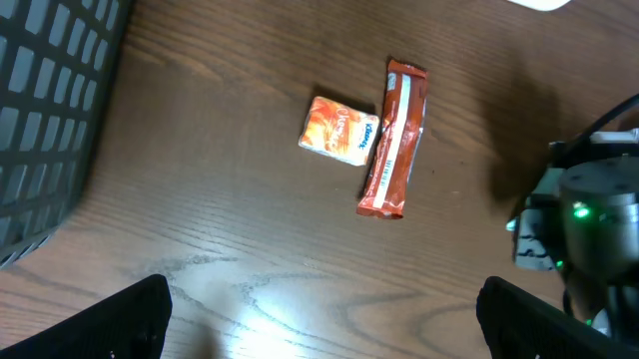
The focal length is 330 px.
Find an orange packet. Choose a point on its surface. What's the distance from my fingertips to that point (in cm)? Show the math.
Where the fingertips would meet: pixel (318, 294), depth ≈ 9.5 cm
Orange packet: pixel (382, 200), depth ≈ 34.9 cm
Ahead = object depth − fingertip depth = 34.9 − 9.5 = 25.4 cm
Right of the fingertips ≈ 6.6 cm
Down from the fingertips ≈ -1.2 cm
Total distance = √(ahead² + right² + down²) = √(25.4² + 6.6² + (-1.2)²) = 26.3 cm
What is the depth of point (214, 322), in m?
0.358
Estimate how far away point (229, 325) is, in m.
0.361
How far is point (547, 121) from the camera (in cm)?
39.9
